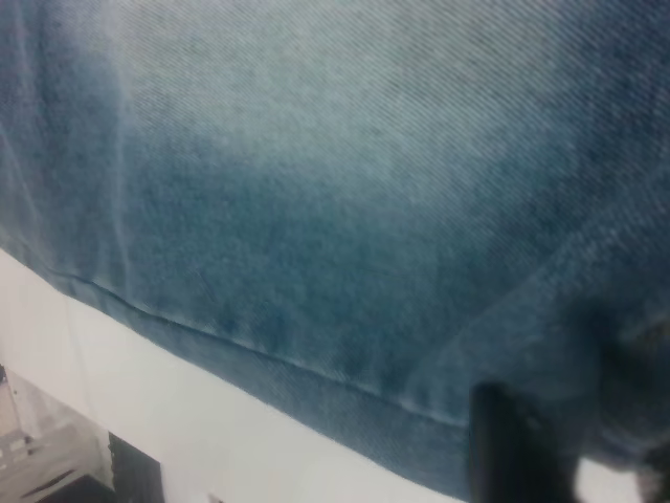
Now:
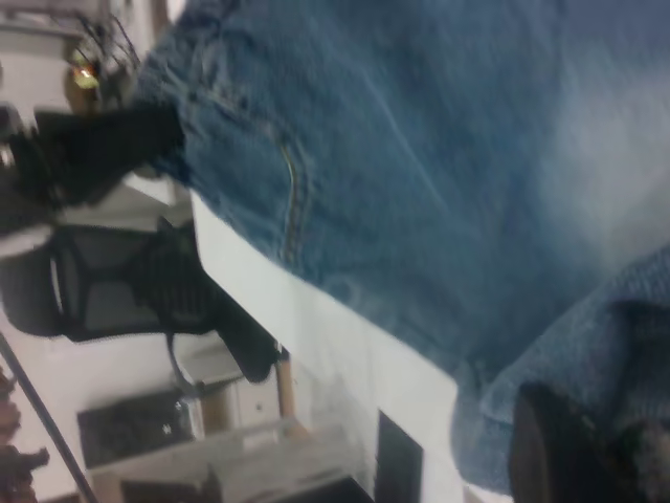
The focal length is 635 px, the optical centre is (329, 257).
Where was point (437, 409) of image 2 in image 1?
[47, 336]
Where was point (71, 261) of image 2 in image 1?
out of view
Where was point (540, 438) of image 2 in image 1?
on the gripper
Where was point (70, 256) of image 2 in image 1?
out of view
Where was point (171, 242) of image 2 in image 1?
out of view
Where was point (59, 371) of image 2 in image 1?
out of view
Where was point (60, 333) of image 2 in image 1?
out of view
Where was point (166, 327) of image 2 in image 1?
out of view
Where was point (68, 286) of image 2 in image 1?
out of view
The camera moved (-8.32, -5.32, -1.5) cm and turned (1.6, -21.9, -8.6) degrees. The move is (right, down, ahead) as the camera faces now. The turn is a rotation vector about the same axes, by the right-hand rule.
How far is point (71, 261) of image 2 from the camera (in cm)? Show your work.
Match in image 1: out of view, so can't triangulate
Depth by eye ~ 206.4 cm
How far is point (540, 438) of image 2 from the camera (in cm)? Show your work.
Match in image 1: it moves with the camera, so can't triangulate
Depth by eye ~ 10.6 cm
